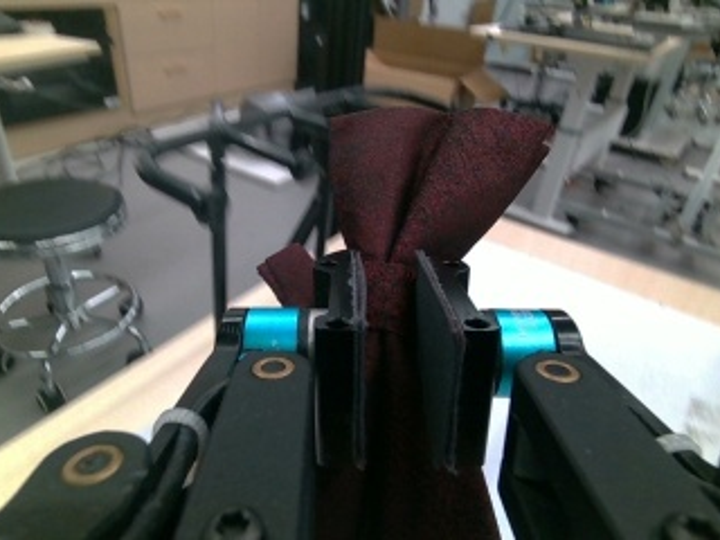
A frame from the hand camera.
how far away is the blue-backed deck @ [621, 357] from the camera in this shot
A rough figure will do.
Not in frame

